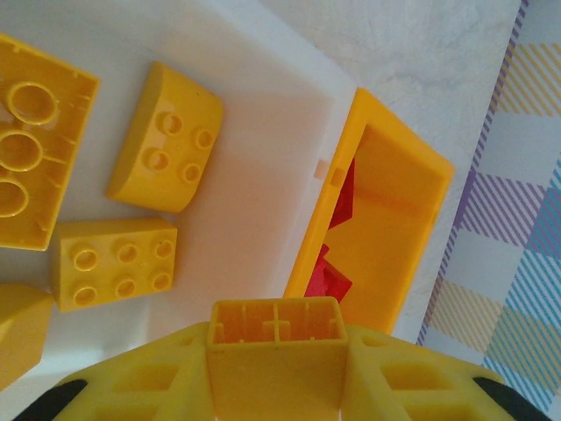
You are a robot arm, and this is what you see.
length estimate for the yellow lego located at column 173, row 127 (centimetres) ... 5.8
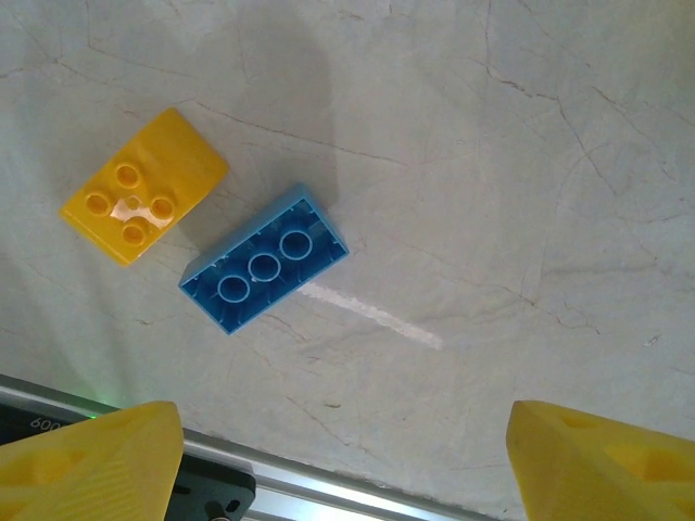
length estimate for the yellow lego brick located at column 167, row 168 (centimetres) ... 5.8
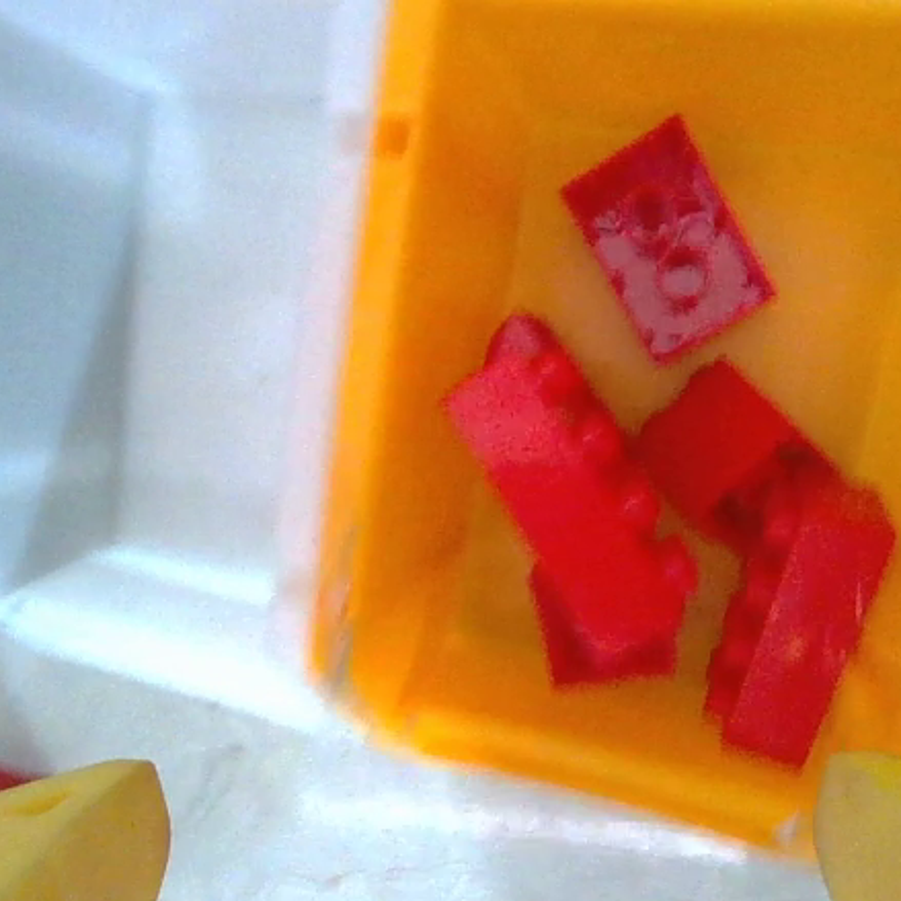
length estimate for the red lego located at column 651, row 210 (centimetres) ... 4.7
